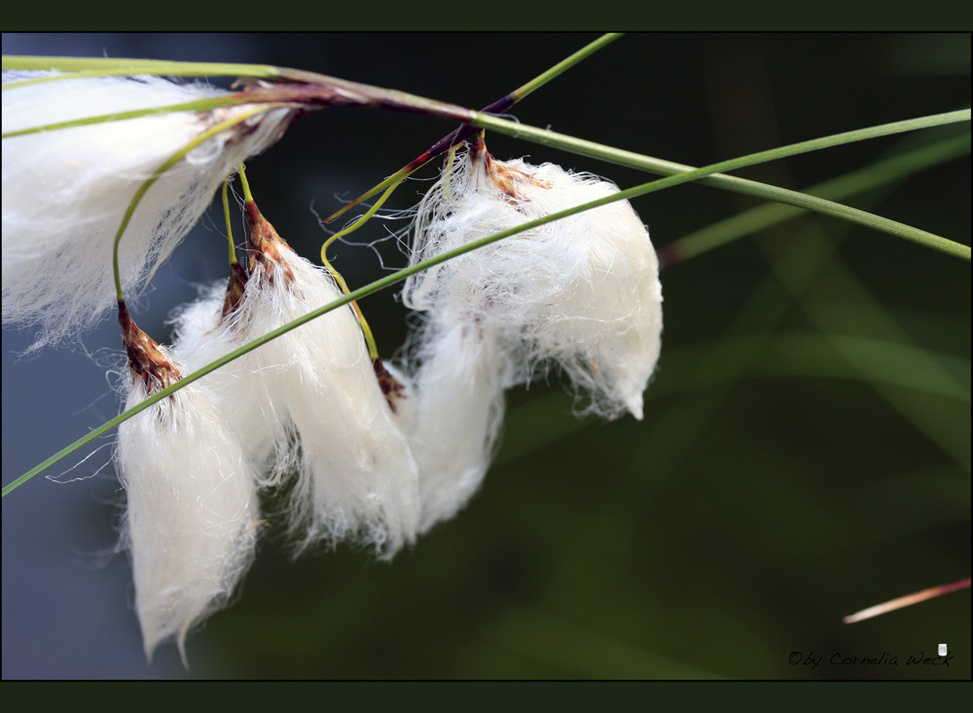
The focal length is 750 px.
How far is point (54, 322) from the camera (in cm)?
7.4
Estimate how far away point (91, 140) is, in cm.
6.3
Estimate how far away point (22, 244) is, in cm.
6.3
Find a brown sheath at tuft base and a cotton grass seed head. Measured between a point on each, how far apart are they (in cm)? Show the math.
Brown sheath at tuft base: at (145, 356), depth ≈ 7.7 cm
Cotton grass seed head: at (179, 498), depth ≈ 8.1 cm
Offset across the image ≈ 1.5 cm
Depth offset = 8.1 − 7.7 = 0.4 cm
Total distance = √(offset across the image² + depth offset²) = √(1.5² + 0.4²) = 1.6 cm
